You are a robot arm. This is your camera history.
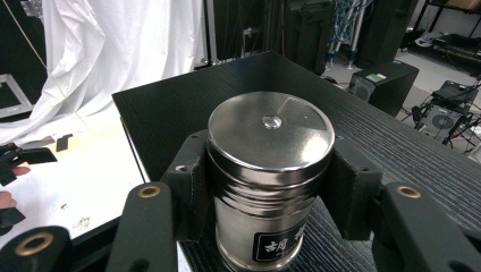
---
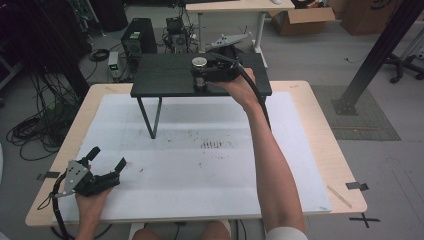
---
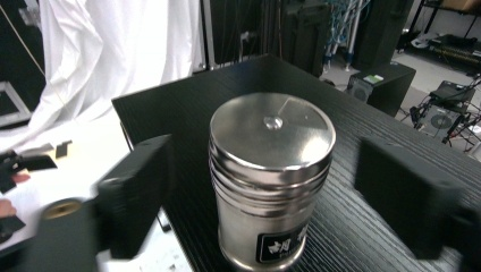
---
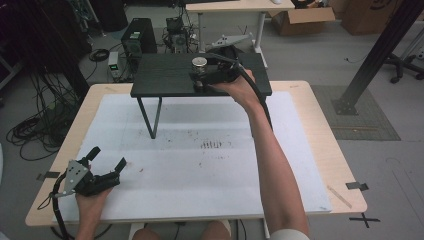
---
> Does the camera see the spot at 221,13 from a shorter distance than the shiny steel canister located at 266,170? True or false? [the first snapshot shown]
false
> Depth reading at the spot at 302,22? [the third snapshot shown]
~1713mm
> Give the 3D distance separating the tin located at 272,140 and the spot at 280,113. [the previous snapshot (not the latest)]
~14mm
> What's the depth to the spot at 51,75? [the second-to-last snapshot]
~1426mm
